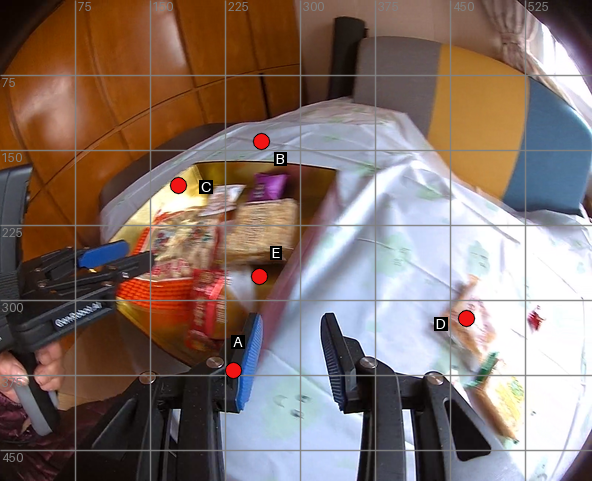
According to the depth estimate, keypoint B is 511mm from the camera.
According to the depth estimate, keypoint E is 233mm from the camera.
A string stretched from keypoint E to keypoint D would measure 218mm.
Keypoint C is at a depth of 356mm.
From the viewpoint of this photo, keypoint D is 167mm away.
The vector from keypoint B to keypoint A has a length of 553mm.
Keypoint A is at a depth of 73mm.
